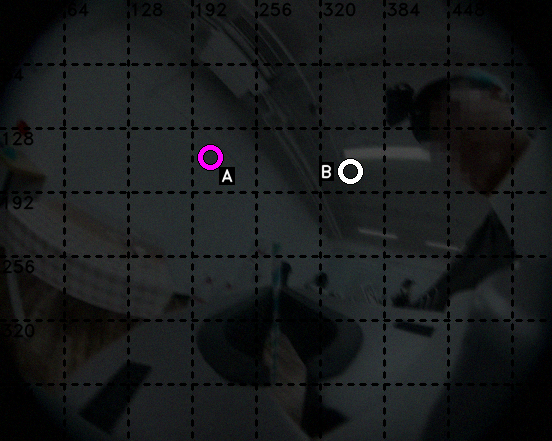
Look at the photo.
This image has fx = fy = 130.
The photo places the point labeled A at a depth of 4.9ft.
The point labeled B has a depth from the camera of 9.7ft.
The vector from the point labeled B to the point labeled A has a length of 10.3ft.
